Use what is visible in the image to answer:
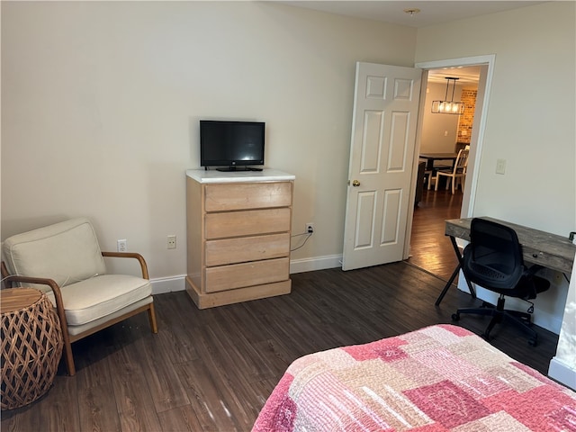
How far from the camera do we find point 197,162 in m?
3.53

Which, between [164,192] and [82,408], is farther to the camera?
[164,192]

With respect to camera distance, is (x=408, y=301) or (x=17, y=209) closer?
(x=17, y=209)

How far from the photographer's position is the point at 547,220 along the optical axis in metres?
3.21

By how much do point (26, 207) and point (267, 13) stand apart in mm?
2399

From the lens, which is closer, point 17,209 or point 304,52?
point 17,209

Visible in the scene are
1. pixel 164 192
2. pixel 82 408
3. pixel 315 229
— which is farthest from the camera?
pixel 315 229

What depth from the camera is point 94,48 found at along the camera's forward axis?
2.99 metres

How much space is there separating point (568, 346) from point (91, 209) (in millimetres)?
3341

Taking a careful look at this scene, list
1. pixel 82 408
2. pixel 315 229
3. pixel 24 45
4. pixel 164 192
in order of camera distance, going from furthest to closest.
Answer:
pixel 315 229, pixel 164 192, pixel 24 45, pixel 82 408

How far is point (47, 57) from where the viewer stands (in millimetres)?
2869

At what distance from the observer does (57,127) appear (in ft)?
9.79

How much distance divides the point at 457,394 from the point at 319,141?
2916mm

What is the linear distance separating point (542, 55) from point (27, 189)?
3.88m

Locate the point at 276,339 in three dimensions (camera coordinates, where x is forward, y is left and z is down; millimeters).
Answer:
(2969, 79, 869)

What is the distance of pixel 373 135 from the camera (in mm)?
4109

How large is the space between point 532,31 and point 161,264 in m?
3.47

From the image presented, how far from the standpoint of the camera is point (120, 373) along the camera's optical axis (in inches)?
98.4

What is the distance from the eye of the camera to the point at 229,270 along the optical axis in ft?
11.1

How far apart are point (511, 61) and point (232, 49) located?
2.24m

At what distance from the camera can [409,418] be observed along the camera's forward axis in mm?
1329

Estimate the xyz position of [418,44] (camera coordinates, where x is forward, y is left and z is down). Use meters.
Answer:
(4.27, -1.32, -1.73)

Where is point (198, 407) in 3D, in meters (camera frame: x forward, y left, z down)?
(2.25, 0.48, 1.02)
